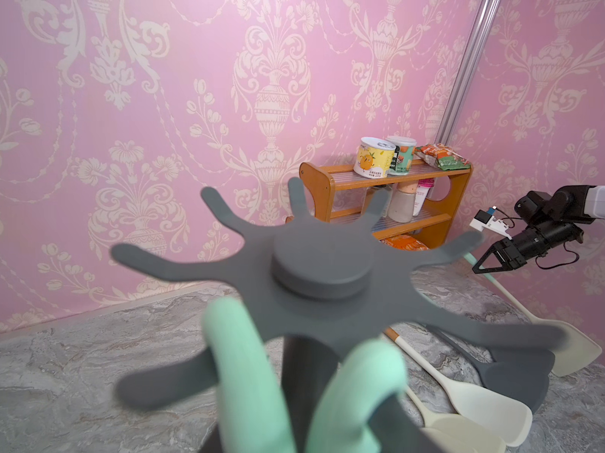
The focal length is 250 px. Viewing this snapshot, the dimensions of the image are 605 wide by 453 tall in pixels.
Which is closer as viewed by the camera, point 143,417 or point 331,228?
point 331,228

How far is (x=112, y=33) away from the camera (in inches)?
15.33

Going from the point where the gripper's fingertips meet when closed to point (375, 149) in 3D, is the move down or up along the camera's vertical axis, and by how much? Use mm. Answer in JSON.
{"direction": "up", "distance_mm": 194}

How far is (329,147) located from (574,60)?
0.588 metres

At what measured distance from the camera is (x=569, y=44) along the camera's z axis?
56.8 cm

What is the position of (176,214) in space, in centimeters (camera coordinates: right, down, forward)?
(-27.0, -2.5, 55.2)

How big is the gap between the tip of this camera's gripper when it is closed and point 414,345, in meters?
0.543

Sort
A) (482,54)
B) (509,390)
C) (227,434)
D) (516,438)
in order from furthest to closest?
1. (482,54)
2. (509,390)
3. (516,438)
4. (227,434)

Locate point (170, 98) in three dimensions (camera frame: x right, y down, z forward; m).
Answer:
(-0.236, -0.216, 0.458)

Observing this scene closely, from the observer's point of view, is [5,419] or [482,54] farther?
[482,54]

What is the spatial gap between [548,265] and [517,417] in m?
0.453

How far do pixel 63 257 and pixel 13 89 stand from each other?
271mm

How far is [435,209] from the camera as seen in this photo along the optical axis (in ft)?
2.531

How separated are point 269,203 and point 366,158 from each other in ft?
0.866

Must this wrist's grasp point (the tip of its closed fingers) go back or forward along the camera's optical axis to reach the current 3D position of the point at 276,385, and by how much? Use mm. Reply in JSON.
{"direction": "back", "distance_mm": 36}

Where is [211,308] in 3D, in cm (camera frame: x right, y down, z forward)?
(-2.3, 2.0, 6.6)

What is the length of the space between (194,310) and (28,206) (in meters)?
0.329

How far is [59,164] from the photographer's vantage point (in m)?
0.428

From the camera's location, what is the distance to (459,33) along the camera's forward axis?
688 millimetres

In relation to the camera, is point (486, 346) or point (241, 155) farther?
point (241, 155)

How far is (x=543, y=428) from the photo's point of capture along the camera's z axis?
1.410 feet

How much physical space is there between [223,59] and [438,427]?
27.31 inches

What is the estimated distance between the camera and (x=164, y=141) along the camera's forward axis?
48.3cm

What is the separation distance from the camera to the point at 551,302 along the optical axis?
0.668 m

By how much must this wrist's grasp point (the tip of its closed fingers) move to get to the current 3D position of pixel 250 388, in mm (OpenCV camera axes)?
(-13, -16, -41)

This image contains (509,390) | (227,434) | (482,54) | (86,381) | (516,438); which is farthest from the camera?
(482,54)

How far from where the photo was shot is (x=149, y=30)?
40.6 centimetres
